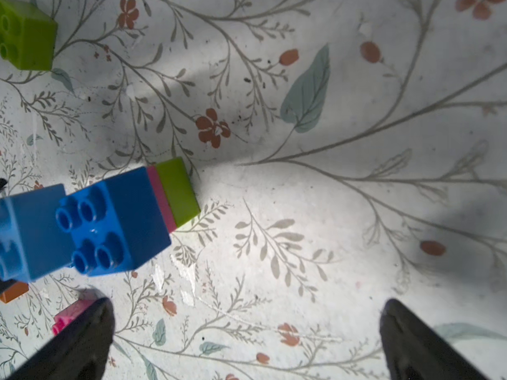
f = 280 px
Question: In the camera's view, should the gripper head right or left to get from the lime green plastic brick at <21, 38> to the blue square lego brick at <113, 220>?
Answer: Right.

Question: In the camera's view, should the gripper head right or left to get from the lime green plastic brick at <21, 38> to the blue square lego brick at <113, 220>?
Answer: Right.

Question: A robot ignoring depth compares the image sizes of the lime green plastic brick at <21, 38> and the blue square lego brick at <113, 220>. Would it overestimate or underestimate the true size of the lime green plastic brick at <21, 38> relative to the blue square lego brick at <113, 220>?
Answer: Underestimate.

